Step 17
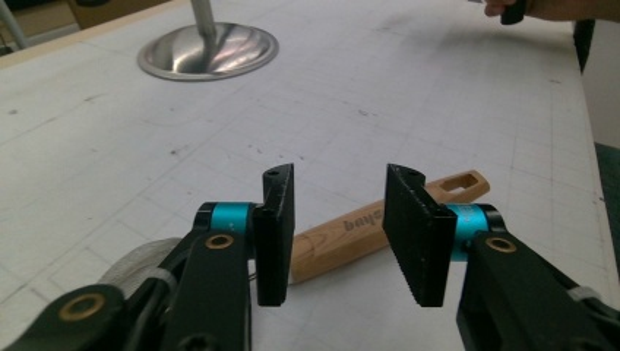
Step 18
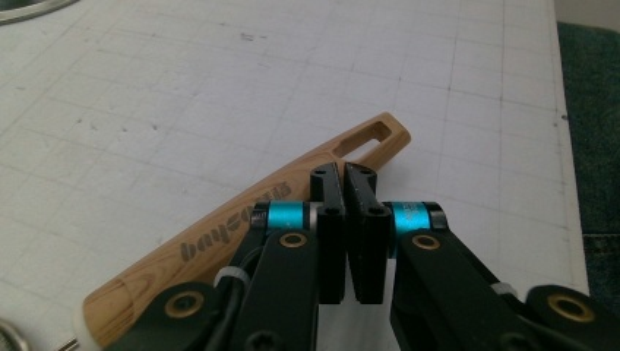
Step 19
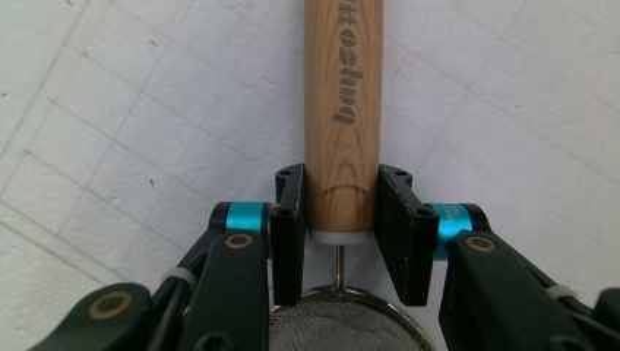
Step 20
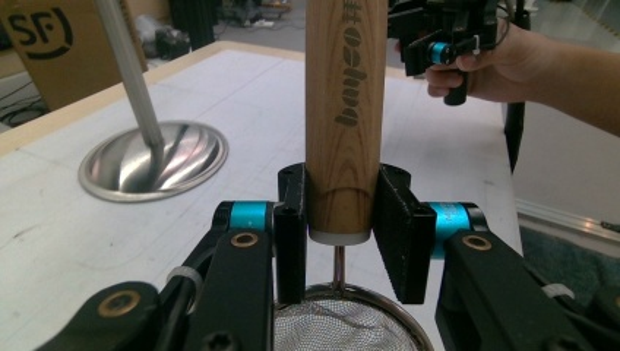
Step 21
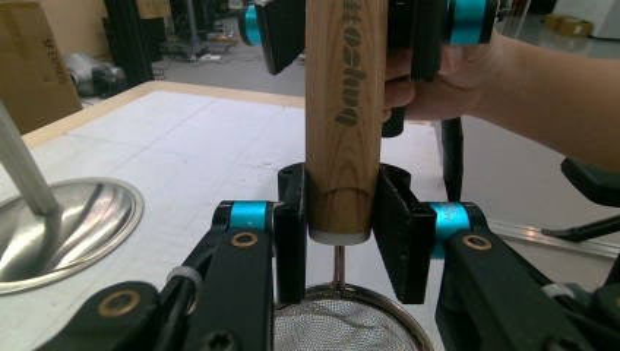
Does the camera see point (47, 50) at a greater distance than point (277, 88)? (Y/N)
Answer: N
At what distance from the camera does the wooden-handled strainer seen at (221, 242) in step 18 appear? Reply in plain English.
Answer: Roughly 9 centimeters from the viewpoint.
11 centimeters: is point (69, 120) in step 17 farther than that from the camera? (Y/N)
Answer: Y
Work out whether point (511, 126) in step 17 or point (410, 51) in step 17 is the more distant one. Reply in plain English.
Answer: I'd go with point (410, 51) in step 17.
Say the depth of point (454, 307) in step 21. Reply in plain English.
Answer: I'd say 7 centimeters.
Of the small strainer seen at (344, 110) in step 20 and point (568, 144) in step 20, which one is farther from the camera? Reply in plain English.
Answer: Point (568, 144) in step 20 is the farther one.
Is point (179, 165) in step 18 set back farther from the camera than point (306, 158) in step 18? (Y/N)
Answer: Y
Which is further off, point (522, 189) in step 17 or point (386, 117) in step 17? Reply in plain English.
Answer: Point (386, 117) in step 17, I'd say.
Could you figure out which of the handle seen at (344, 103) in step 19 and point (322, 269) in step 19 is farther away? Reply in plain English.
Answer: It's point (322, 269) in step 19.
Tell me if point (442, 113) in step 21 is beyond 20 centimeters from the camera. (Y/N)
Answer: Y
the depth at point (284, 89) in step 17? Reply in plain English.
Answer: Roughly 29 centimeters.
